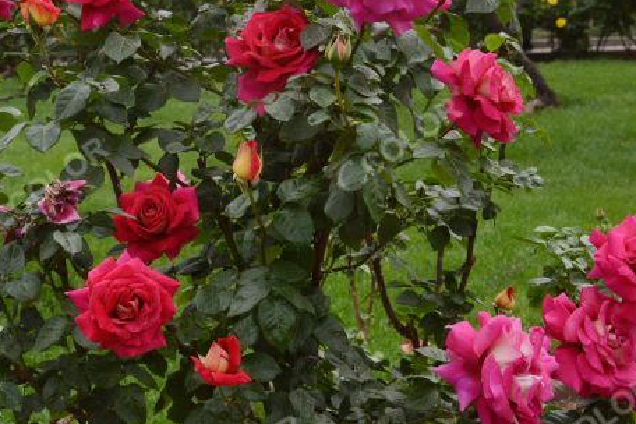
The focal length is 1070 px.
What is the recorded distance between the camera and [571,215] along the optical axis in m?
5.36

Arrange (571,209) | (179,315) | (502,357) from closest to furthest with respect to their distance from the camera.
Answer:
1. (502,357)
2. (179,315)
3. (571,209)

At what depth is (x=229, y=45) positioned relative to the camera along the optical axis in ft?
5.03

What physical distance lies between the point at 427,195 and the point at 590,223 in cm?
337

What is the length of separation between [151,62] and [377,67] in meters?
0.38

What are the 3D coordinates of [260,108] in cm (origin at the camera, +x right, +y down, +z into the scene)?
(-9, -15, 156)

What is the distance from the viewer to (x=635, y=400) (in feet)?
5.51

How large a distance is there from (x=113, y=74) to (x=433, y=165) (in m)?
0.52

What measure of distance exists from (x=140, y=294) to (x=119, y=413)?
339 millimetres

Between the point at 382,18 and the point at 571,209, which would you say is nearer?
the point at 382,18

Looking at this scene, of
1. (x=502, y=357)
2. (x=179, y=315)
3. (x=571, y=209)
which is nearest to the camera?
(x=502, y=357)

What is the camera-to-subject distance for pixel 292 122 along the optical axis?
1.58 m

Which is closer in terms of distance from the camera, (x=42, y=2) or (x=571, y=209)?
(x=42, y=2)

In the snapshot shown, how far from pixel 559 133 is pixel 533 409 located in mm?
6406

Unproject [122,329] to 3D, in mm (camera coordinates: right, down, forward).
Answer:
(-261, 157, 1422)

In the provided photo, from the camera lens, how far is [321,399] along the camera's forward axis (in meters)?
1.65

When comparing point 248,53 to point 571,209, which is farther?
point 571,209

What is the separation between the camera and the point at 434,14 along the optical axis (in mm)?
1759

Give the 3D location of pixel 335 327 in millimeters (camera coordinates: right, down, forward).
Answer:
(26, 177, 1658)

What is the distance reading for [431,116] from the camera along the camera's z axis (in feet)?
7.39

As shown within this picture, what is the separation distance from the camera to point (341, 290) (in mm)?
4328

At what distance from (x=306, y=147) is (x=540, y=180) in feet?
1.79

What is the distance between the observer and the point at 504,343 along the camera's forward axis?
4.83ft
